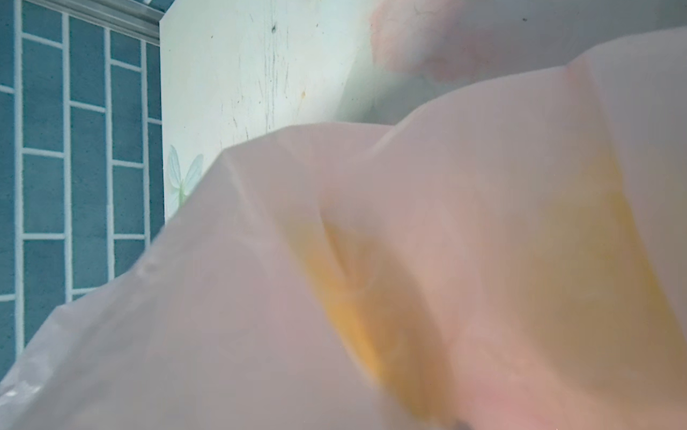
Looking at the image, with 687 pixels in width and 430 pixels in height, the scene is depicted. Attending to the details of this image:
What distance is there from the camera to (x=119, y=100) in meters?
0.549

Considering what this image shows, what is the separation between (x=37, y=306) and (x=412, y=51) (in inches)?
19.75

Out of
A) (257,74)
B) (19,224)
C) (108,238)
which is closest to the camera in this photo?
(257,74)

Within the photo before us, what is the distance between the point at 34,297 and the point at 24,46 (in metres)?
0.272

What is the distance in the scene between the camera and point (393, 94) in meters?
0.217

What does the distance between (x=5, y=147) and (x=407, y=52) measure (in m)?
0.486

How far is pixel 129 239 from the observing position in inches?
21.06

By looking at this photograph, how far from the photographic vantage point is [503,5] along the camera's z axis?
0.546 feet

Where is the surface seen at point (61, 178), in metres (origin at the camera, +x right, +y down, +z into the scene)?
(-0.333, -0.039, 0.500)

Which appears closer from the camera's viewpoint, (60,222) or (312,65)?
(312,65)

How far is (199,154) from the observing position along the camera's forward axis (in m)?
0.434

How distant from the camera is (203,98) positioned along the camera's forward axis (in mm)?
428

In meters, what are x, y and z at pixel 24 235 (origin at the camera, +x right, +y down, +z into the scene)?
(-0.354, 0.024, 0.472)

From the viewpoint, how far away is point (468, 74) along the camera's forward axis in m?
0.179

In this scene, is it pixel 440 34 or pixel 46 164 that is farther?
pixel 46 164

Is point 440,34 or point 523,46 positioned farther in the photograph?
point 440,34

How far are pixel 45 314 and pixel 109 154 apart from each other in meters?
0.194

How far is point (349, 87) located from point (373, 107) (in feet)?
0.091

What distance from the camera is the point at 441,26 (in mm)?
194

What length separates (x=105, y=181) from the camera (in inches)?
20.77

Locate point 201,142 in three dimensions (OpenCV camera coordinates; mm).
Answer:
(-151, -73, 431)

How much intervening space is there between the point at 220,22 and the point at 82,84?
241mm

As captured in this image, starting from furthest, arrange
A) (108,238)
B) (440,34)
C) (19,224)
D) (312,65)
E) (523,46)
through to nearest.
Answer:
(108,238)
(19,224)
(312,65)
(440,34)
(523,46)
